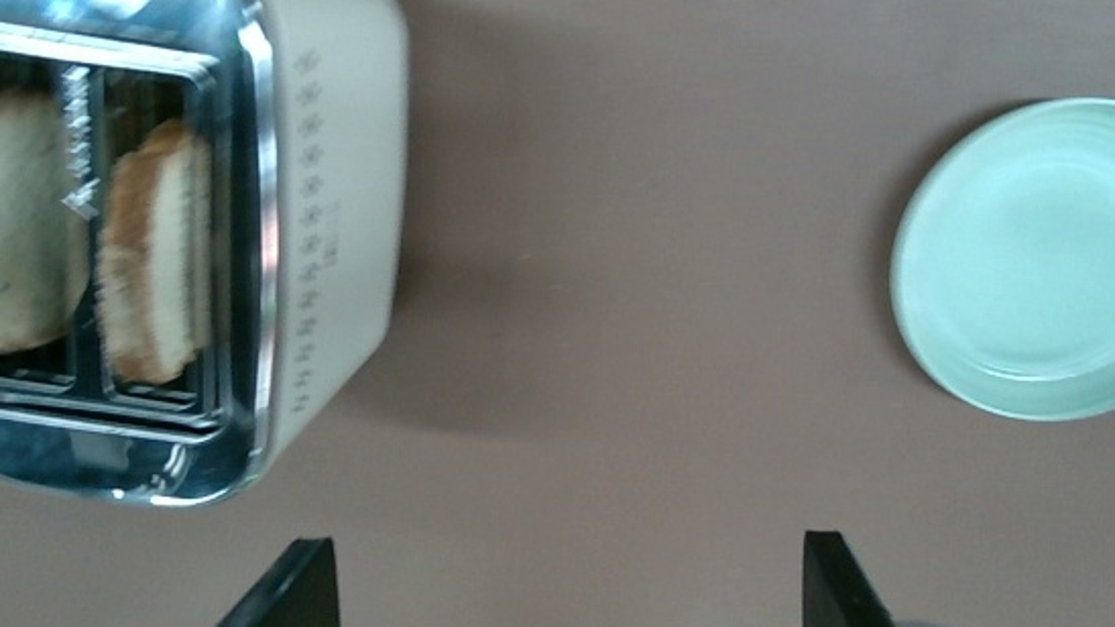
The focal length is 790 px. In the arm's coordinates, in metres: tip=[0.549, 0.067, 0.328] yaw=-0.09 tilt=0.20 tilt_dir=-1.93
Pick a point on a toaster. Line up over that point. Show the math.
Toaster: pixel (133, 23)
Where the gripper would land: (636, 208)
Offset right in the image ≈ -0.177 m
Offset up in the image ≈ 0.112 m
Image right, in the arm's axes = (cos(yaw), sin(yaw)) = (cos(-0.09), sin(-0.09)) = (0.996, -0.090)
Image up, in the arm's axes = (-sin(yaw), cos(yaw)) = (0.090, 0.996)
Move = offset right * image right + offset up * image up = -0.177 * (0.996, -0.090) + 0.112 * (0.090, 0.996) = (-0.166, 0.127) m
New position = tip + move = (0.549, 0.067) + (-0.166, 0.127) = (0.383, 0.194) m
Distance to move = sqrt((-0.166)^2 + 0.127^2) = 0.209 m
Lined up to begin with (within 0.02 m)? 0.209 >= 0.02, so no
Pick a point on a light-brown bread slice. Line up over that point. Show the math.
Light-brown bread slice: pixel (29, 271)
Where the gripper would land: (636, 208)
Offset right in the image ≈ -0.239 m
Offset up in the image ≈ 0.017 m (measured in the arm's xy plane; from this camera angle, the point appears below the landing spot)
Image right, in the arm's axes = (cos(yaw), sin(yaw)) = (cos(-0.09), sin(-0.09)) = (0.996, -0.090)
Image up, in the arm's axes = (-sin(yaw), cos(yaw)) = (0.090, 0.996)
Move = offset right * image right + offset up * image up = -0.239 * (0.996, -0.090) + 0.017 * (0.090, 0.996) = (-0.237, 0.038) m
New position = tip + move = (0.549, 0.067) + (-0.237, 0.038) = (0.312, 0.105) m
Distance to move = sqrt((-0.237)^2 + 0.038^2) = 0.240 m
Lined up to begin with (within 0.02 m)? 0.240 >= 0.02, so no
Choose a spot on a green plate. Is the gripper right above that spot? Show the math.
Green plate: pixel (1069, 265)
Where the gripper would land: (636, 208)
Offset right in the image ≈ 0.264 m
Offset up in the image ≈ -0.037 m
Image right, in the arm's axes = (cos(yaw), sin(yaw)) = (cos(-0.09), sin(-0.09)) = (0.996, -0.090)
Image up, in the arm's axes = (-sin(yaw), cos(yaw)) = (0.090, 0.996)
Move = offset right * image right + offset up * image up = 0.264 * (0.996, -0.090) + (-0.037) * (0.090, 0.996) = (0.260, -0.061) m
New position = tip + move = (0.549, 0.067) + (0.260, -0.061) = (0.809, 0.006) m
Distance to move = sqrt(0.260^2 + (-0.061)^2) = 0.267 m
Lined up (within 0.02 m)? 0.267 >= 0.02, so no
